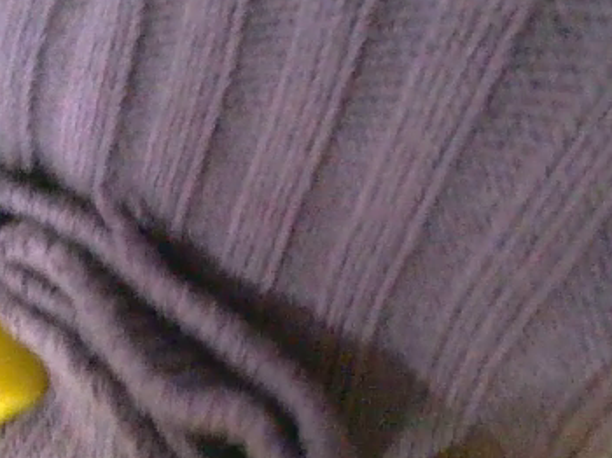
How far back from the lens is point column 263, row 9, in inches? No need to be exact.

3in

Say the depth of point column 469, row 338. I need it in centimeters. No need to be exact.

8cm

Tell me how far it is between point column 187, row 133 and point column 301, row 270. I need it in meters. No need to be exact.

0.02m

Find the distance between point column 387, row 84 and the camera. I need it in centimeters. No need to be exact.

7cm

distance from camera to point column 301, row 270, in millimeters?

81mm

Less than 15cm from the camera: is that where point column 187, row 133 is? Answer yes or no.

yes

